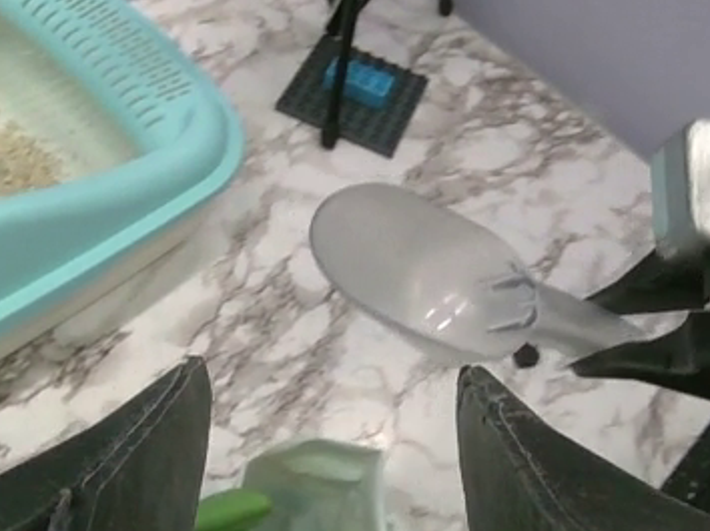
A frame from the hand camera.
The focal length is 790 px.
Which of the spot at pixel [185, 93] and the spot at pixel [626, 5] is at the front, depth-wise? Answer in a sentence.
Looking at the spot at pixel [185, 93] and the spot at pixel [626, 5], what sits nearer the lens is the spot at pixel [185, 93].
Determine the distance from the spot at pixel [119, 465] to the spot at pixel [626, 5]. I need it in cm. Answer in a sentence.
The spot at pixel [626, 5] lies at a distance from the spot at pixel [119, 465] of about 85.5 cm.
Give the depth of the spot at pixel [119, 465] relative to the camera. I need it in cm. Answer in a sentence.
The spot at pixel [119, 465] lies at roughly 9.4 cm from the camera.
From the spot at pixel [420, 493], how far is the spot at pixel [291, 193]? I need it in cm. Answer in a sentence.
Measured point to point, the spot at pixel [420, 493] and the spot at pixel [291, 193] are 29.9 cm apart.
